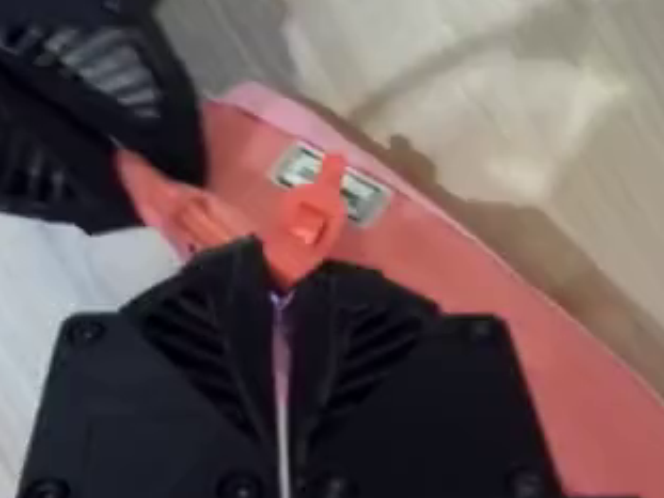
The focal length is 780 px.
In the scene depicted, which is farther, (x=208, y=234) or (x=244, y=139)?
(x=244, y=139)

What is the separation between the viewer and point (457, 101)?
28.1 cm

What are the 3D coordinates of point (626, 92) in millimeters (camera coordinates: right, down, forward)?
(97, -52, 264)

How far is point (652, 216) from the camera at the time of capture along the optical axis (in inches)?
10.68

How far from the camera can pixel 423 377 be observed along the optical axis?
15.7cm

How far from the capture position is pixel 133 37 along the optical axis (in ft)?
0.675

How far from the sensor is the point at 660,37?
0.843ft

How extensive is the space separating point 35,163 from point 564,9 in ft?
0.584

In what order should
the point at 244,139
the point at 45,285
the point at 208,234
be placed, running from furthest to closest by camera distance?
the point at 45,285, the point at 244,139, the point at 208,234

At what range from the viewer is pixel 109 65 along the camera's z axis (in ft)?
0.692

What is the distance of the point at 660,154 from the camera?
265 millimetres

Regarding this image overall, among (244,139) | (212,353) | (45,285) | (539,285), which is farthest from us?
(45,285)

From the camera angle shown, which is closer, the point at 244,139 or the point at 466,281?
the point at 466,281

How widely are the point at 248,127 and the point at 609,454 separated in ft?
0.505

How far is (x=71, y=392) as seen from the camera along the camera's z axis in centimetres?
14.9

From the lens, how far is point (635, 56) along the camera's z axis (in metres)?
0.260

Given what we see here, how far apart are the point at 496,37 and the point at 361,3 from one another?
1.96 inches

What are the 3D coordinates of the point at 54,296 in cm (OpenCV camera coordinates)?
(-12.9, 2.2, 35.7)

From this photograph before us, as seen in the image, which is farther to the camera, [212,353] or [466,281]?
[466,281]

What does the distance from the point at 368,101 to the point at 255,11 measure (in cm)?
5.6

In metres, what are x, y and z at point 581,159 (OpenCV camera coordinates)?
(0.085, -0.031, 0.273)

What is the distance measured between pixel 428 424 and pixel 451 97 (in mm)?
163
